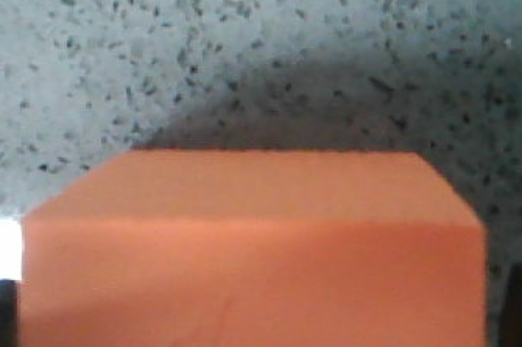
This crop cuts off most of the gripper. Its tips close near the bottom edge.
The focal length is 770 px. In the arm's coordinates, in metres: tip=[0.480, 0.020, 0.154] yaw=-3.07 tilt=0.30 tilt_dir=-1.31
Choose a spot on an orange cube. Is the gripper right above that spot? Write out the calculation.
Orange cube: at (254, 324)
Where the gripper would land: (281, 330)
Offset right in the image ~ -0.002 m
Offset up in the image ~ 0.007 m
Image right, in the arm's axes = (cos(yaw), sin(yaw)) = (cos(-3.07), sin(-3.07)) = (-0.997, -0.072)
Image up, in the arm's axes = (-sin(yaw), cos(yaw)) = (0.072, -0.997)
Move = offset right * image right + offset up * image up = -0.002 * (-0.997, -0.072) + 0.007 * (0.072, -0.997) = (0.002, -0.007) m
Goal = tip + move = (0.480, 0.020) + (0.002, -0.007) = (0.482, 0.013) m
Length of the move = sqrt(0.002**2 + (-0.007)**2) = 0.007 m
Lined up (within 0.02 m)? 0.007 < 0.02, so yes
